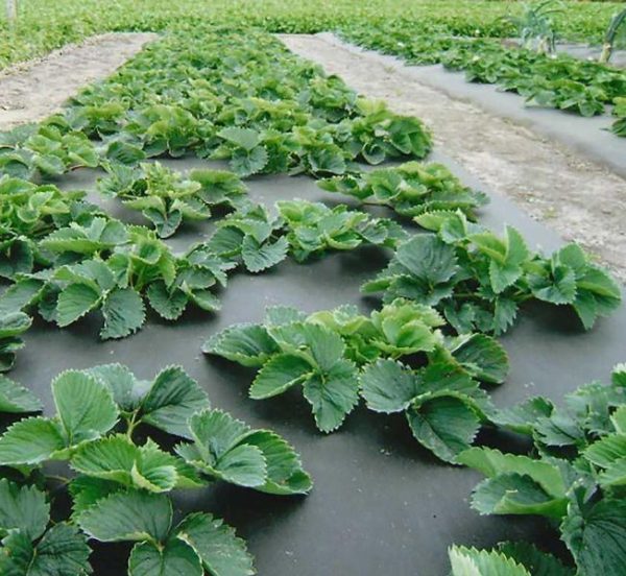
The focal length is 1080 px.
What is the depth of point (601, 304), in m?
1.336
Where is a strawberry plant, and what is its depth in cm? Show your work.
Location: (374, 366)
Edge pixels: (211, 337), (501, 381)
Size in pixels = √((501 - 211)² + (381 - 337)²) = 293 px
Real size ≈ 30.9 cm
Depth = focal length · real size / size in pixels = 1080 · 30.9 / 293 = 113.9 cm
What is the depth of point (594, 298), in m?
1.332
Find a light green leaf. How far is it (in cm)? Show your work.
Location: (514, 465)
Edge pixels: (459, 454), (563, 482)
Size in pixels = √((563 - 459)² + (482 - 454)²) = 108 px
Real size ≈ 9.6 cm
Depth = focal length · real size / size in pixels = 1080 · 9.6 / 108 = 96.0 cm
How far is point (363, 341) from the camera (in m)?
1.195
